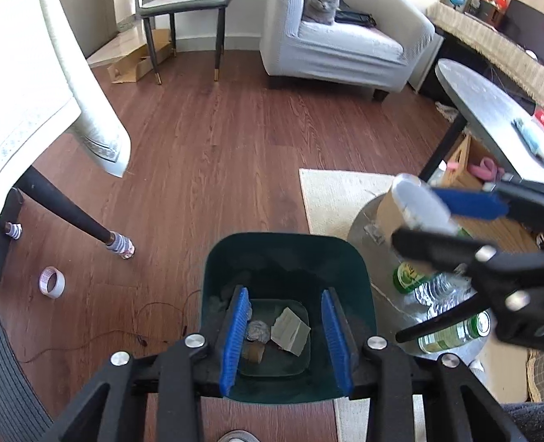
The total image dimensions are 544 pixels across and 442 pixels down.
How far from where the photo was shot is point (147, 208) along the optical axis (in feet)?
2.20

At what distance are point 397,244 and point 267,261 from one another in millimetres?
319

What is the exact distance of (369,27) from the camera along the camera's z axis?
0.88m

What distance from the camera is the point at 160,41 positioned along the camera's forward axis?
3.724 feet

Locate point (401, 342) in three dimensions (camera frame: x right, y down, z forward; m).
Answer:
(0.250, 0.234, 0.404)

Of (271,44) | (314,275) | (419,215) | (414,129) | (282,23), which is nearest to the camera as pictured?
(419,215)

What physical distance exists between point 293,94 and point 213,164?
56.0cm

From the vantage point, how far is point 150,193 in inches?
27.54

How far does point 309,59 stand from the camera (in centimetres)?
87.6

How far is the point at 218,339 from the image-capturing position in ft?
0.27

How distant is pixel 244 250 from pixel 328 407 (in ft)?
1.34

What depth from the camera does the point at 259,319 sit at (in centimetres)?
53.2

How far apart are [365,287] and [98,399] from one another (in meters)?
0.33

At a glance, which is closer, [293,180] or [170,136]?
[293,180]

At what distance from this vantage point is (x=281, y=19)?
0.72 metres

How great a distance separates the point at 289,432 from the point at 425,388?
53.3 cm

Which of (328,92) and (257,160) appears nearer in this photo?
(257,160)

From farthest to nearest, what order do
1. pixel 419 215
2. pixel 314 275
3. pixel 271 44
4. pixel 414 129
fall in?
pixel 414 129 → pixel 271 44 → pixel 314 275 → pixel 419 215

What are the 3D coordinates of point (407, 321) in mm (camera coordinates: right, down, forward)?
(275, 206, 437)

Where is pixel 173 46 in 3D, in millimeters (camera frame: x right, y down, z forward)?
(-608, -1053, 1186)

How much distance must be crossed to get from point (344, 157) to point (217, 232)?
518 millimetres

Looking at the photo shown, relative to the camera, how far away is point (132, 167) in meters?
0.75
